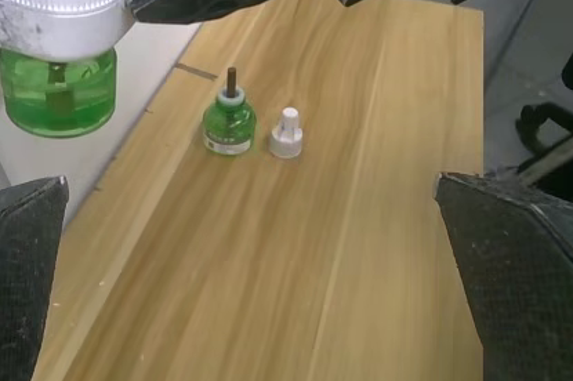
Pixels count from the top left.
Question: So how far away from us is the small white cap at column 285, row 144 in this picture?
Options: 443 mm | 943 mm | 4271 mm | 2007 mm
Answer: 443 mm

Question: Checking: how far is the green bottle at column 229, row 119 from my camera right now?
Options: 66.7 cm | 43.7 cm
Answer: 43.7 cm

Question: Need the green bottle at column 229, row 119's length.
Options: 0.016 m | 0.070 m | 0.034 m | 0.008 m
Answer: 0.070 m

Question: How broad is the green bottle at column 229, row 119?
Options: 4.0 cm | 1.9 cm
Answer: 4.0 cm

